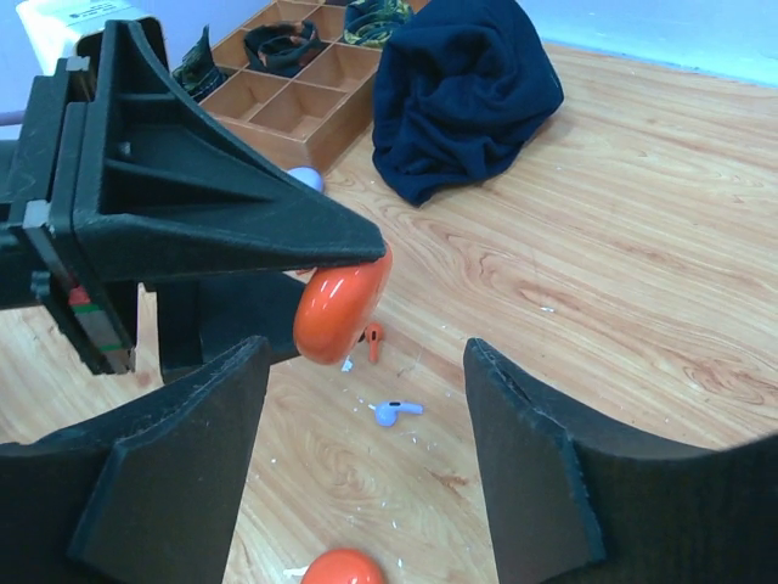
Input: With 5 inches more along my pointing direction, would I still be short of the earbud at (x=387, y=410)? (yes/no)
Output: no
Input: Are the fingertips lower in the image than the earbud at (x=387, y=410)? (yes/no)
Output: no
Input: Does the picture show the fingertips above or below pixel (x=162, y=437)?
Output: above
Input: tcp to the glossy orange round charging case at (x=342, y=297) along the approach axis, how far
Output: 0.010 metres
